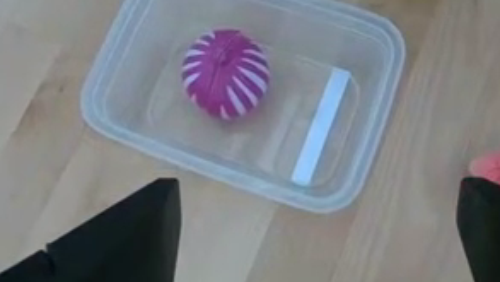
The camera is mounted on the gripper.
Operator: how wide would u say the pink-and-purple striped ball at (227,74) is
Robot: 5.5 cm.
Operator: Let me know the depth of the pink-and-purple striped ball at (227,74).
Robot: 33.0 cm.
